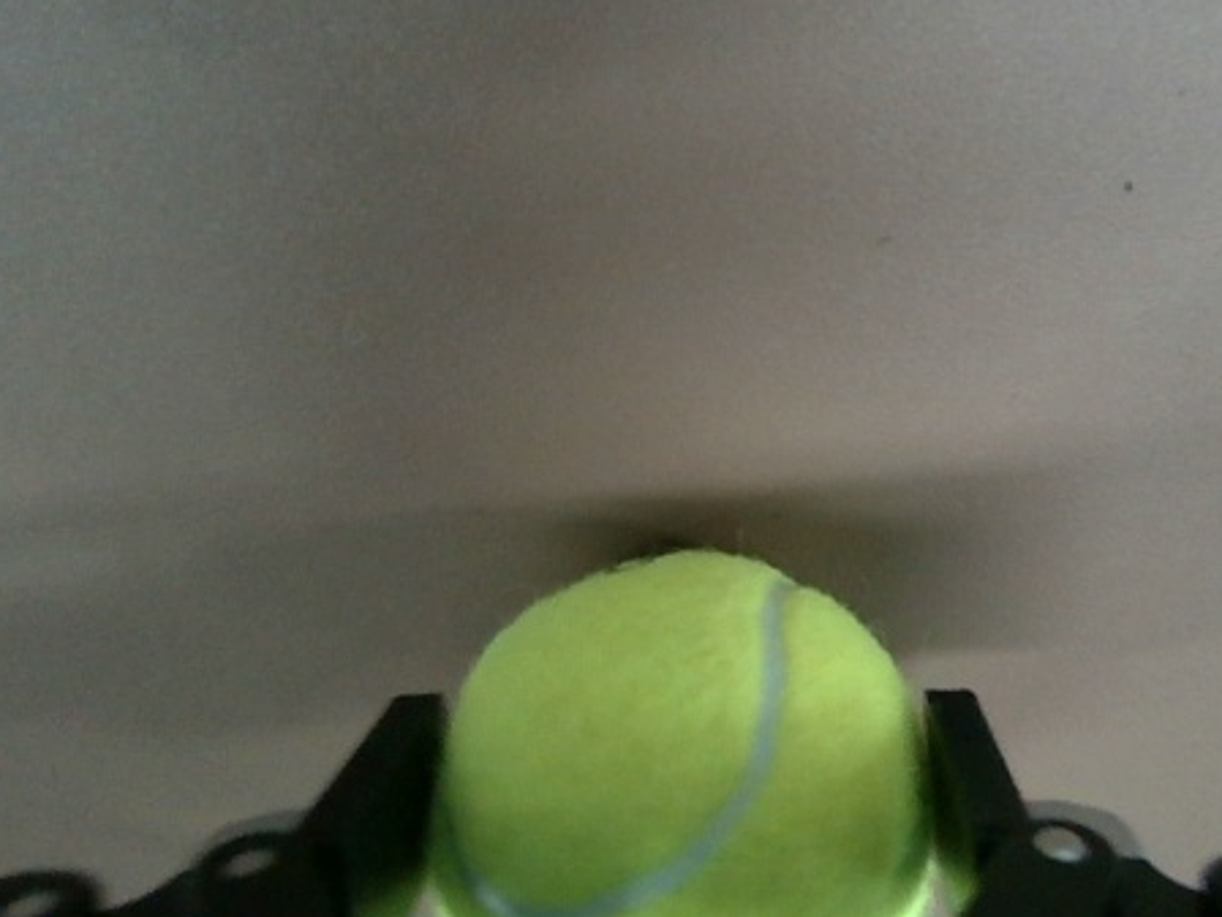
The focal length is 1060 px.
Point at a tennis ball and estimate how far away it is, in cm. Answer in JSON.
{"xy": [679, 801], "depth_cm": 11.8}
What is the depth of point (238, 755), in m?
0.182
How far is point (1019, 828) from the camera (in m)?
0.116
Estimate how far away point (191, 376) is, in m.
0.144
